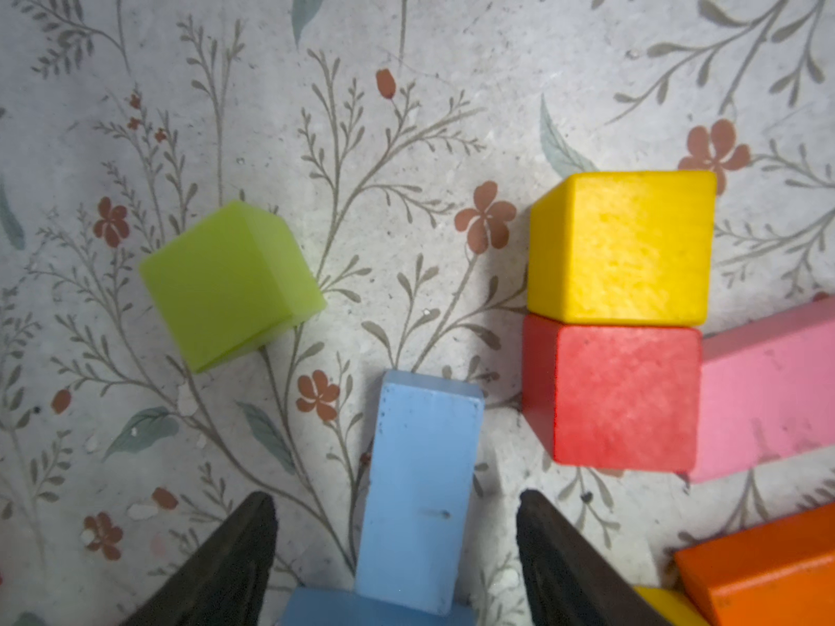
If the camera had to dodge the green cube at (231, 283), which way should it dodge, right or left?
right
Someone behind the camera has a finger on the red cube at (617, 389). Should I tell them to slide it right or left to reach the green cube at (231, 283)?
left
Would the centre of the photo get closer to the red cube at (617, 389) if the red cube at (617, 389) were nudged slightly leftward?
yes
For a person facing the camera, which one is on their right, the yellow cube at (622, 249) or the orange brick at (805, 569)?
the yellow cube
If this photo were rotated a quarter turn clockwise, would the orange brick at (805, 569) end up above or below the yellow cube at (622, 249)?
below
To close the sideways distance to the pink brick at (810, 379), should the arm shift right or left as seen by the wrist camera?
right
